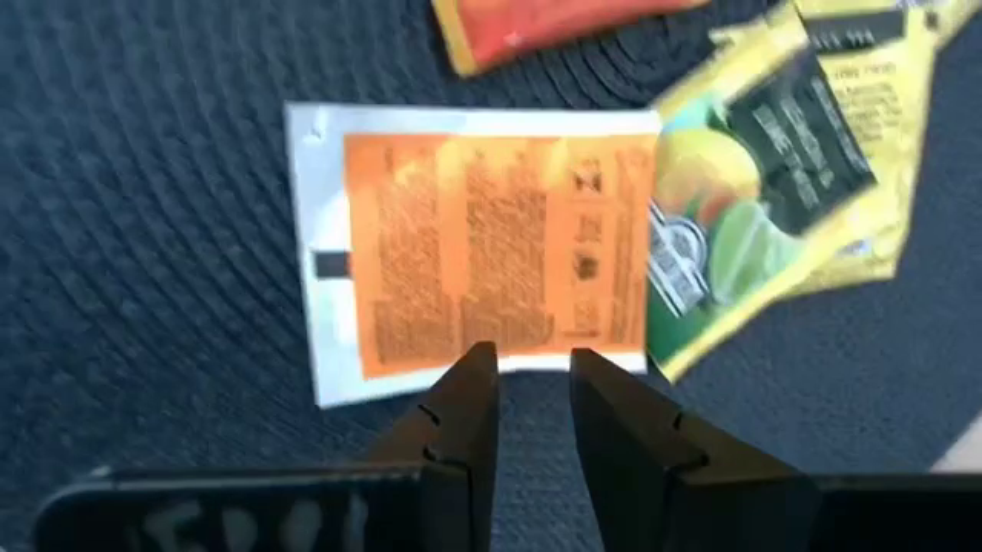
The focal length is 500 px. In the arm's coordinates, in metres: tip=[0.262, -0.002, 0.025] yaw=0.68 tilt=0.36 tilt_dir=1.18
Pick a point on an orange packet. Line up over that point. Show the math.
Orange packet: pixel (484, 253)
Spot straight below the gripper: (521, 350)
Offset right in the picture ≈ -0.009 m
Offset up in the picture ≈ 0.024 m
Picture right, in the arm's axes = (cos(yaw), sin(yaw)) = (cos(0.68), sin(0.68)) = (0.778, 0.629)
Picture up, in the arm's axes = (-sin(yaw), cos(yaw)) = (-0.629, 0.778)
Move = offset right · picture right + offset up · picture up = -0.009 · (0.778, 0.629) + 0.024 · (-0.629, 0.778) = (-0.022, 0.013) m
New position = tip + move = (0.262, -0.002) + (-0.022, 0.013) = (0.240, 0.011) m
Distance to move = √((-0.022)² + 0.013²) = 0.026 m
Lined up already (within 0.02 m)? 0.026 ≥ 0.02, so no
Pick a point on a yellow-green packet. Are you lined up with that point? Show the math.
Yellow-green packet: pixel (783, 169)
Spot straight below the gripper: (521, 350)
Offset right in the picture ≈ 0.069 m
Offset up in the picture ≈ 0.044 m
Picture right, in the arm's axes = (cos(yaw), sin(yaw)) = (cos(0.68), sin(0.68)) = (0.778, 0.629)
Picture up, in the arm's axes = (-sin(yaw), cos(yaw)) = (-0.629, 0.778)
Move = offset right · picture right + offset up · picture up = 0.069 · (0.778, 0.629) + 0.044 · (-0.629, 0.778) = (0.026, 0.078) m
New position = tip + move = (0.262, -0.002) + (0.026, 0.078) = (0.288, 0.076) m
Distance to move = √(0.026² + 0.078²) = 0.082 m
Lined up (within 0.02 m)? 0.082 ≥ 0.02, so no
